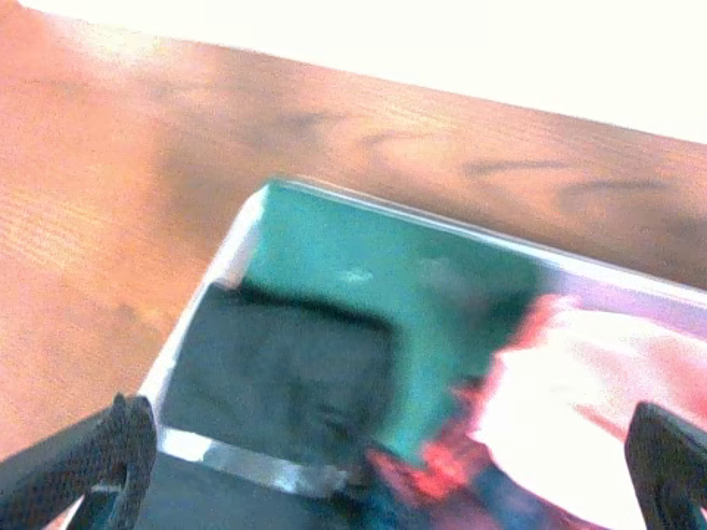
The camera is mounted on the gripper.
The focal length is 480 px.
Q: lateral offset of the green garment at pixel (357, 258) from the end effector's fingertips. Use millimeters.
21 mm to the left
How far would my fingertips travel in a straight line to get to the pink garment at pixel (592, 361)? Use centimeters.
19.8 cm
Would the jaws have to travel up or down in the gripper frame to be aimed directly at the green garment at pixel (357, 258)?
down
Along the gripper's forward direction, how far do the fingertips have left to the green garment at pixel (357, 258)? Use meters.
0.187 m
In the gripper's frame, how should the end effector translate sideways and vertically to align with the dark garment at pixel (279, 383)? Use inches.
2.4 in to the left / 3.7 in down
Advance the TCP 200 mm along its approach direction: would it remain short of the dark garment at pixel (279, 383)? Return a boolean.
false
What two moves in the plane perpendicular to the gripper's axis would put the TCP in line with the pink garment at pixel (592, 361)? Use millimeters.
109 mm to the right / 85 mm down
